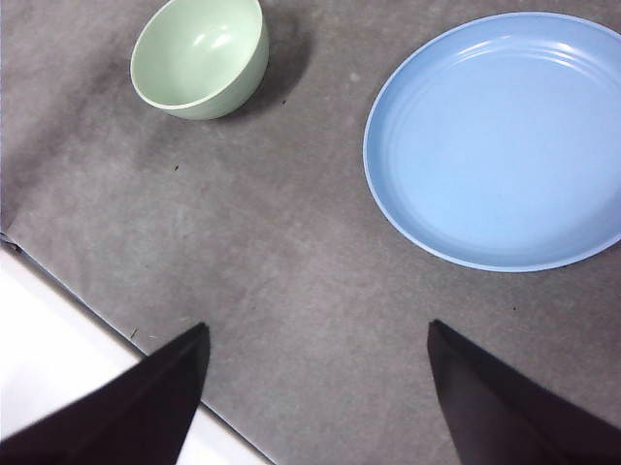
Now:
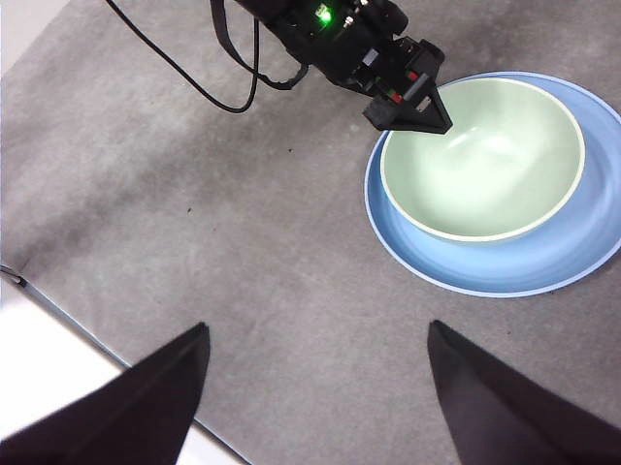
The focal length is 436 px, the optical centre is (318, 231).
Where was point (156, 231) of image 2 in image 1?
[142, 190]
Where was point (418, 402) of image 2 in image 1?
[414, 378]
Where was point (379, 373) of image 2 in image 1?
[374, 347]
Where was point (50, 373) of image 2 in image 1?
[40, 336]
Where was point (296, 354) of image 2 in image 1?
[288, 324]
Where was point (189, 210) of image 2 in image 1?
[176, 168]
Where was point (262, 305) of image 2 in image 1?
[253, 272]
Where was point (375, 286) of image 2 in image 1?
[373, 255]
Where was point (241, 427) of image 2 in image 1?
[231, 397]
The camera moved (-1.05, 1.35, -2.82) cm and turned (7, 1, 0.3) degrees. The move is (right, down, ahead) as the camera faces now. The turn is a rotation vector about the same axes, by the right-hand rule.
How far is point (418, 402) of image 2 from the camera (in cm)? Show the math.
Match in image 1: (414, 378)
Lens distortion: small
Without the rotation = (414, 378) rotated by (-7, -1, -0.3) degrees = (412, 439)
Parallax in y = 439 - 402 = 37 px
Pixels from centre = 439 - 231 = 208 px
Depth = (focal length * move down - pixels from centre * move ahead) / parallax = (436 * 1.35 - 208 * (-2.82)) / 37 = (588.6 - (-586.56)) / 37 = 1175.16 / 37 = 31.8 cm
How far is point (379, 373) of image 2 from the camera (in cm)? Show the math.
Match in image 1: (374, 347)
Lens distortion: small
Without the rotation = (374, 347) rotated by (-7, -1, -0.3) degrees = (369, 406)
Parallax in y = 406 - 373 = 33 px
Pixels from centre = 406 - 231 = 175 px
Depth = (focal length * move down - pixels from centre * move ahead) / parallax = (436 * 1.35 - 175 * (-2.82)) / 33 = (588.6 - (-493.5)) / 33 = 1082.1 / 33 = 32.8 cm
